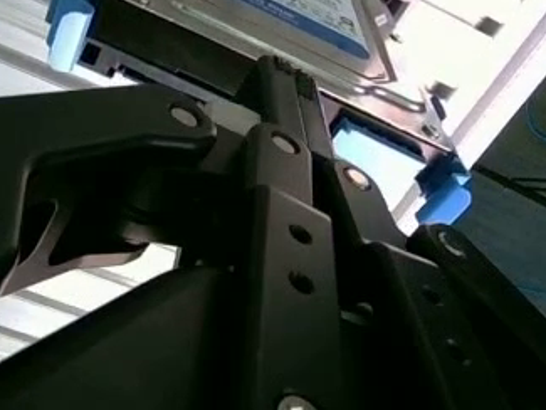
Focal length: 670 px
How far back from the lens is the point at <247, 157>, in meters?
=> 0.113 meters
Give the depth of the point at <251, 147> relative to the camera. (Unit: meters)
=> 0.116 meters
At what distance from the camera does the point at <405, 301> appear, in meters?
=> 0.093 meters
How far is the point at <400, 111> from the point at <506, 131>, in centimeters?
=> 120.7 centimeters
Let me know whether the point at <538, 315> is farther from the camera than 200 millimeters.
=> no
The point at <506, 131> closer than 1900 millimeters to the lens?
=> yes
